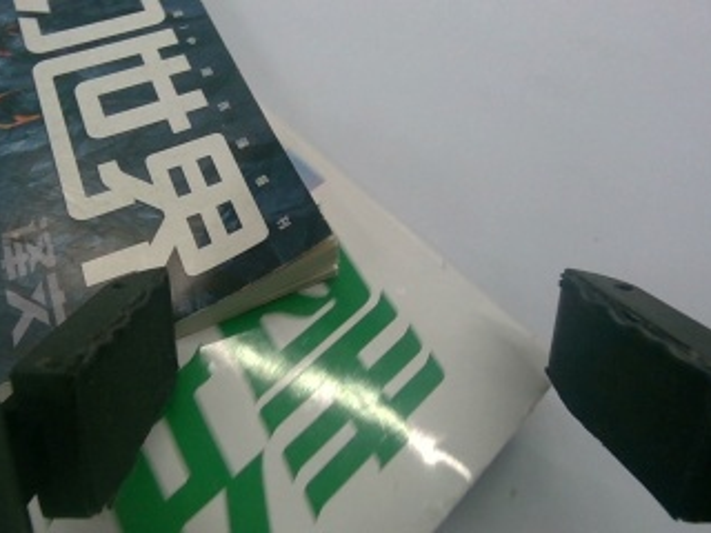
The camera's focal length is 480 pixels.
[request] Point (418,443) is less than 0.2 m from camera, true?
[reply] Yes
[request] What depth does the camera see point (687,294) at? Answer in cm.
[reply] 14.3 cm
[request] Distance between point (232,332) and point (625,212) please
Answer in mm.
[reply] 127 mm
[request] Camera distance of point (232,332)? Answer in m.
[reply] 0.097 m
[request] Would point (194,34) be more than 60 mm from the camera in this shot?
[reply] Yes
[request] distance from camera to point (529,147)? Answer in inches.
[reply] 6.5 in
